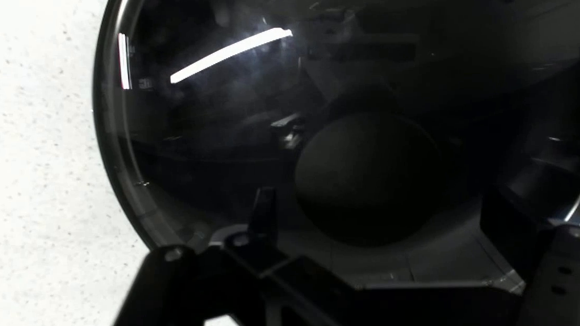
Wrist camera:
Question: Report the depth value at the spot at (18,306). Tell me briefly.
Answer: Looking through the camera, the spot at (18,306) is about 0.351 m away.

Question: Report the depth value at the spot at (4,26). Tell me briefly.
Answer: Looking through the camera, the spot at (4,26) is about 0.260 m away.

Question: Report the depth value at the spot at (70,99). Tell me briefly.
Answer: Looking through the camera, the spot at (70,99) is about 0.274 m away.

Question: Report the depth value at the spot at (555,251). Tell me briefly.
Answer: Looking through the camera, the spot at (555,251) is about 0.096 m away.

